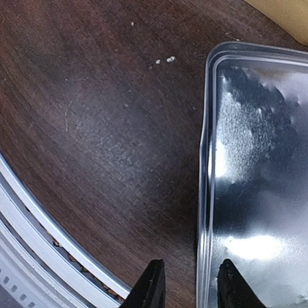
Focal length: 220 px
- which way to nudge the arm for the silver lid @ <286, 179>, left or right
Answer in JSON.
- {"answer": "right"}
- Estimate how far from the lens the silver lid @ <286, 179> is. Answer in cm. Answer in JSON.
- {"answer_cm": 11.7}
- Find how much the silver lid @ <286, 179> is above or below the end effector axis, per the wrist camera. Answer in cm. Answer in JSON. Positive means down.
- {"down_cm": -2.6}
